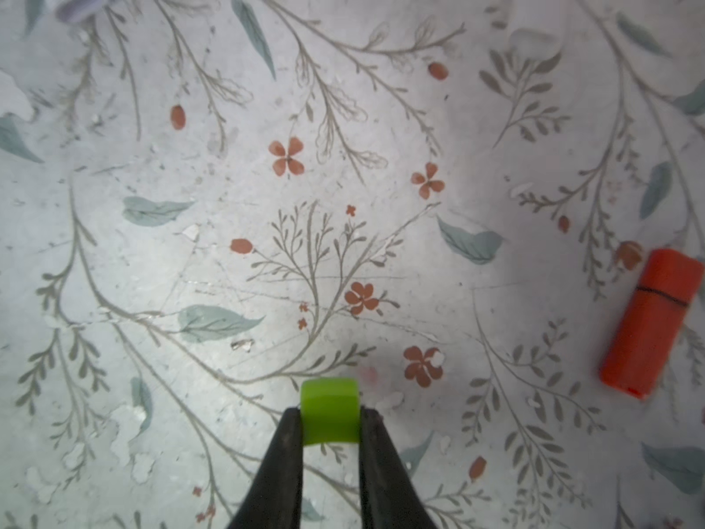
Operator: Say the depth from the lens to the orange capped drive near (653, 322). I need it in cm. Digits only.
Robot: 11.5
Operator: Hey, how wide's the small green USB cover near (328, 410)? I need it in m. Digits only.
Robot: 0.018
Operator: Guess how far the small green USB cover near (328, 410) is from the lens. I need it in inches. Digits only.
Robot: 3.5
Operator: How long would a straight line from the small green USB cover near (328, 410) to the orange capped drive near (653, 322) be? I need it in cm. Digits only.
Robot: 13.1
